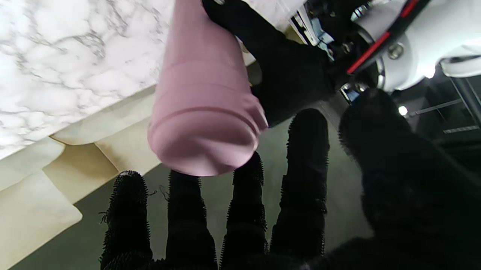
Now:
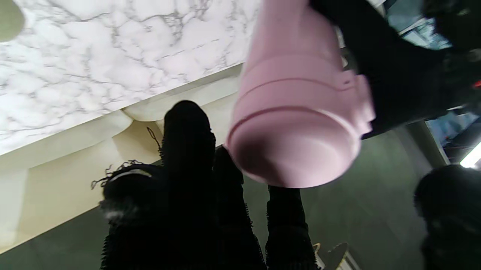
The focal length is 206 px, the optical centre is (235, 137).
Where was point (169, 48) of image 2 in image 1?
[93, 67]
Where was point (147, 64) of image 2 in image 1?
[69, 86]
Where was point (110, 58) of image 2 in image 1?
[21, 86]
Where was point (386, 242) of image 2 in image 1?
[335, 215]
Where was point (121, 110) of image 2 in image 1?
[49, 137]
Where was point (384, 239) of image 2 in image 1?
[333, 212]
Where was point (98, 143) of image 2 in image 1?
[25, 179]
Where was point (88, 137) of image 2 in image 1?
[11, 173]
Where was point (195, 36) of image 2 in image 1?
[120, 53]
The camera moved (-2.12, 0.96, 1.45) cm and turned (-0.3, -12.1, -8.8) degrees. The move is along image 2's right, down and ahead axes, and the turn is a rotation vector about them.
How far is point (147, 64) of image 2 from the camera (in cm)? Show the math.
Same point in image 1: (69, 86)
Lens distortion: small
Corrected for the turn = (69, 86) rotated by (0.3, 12.1, 8.8) degrees = (139, 73)
Shift in y = 73 − 64 = 9 px, too small to triangulate
Depth ≈ 33.9 cm
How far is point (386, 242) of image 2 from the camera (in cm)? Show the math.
Same point in image 1: (335, 215)
Lens distortion: small
Corrected for the turn = (335, 215) rotated by (0.3, 12.1, 8.8) degrees = (380, 244)
Shift in x = 380 − 386 = -6 px, too small to triangulate
Depth ≈ 78.2 cm
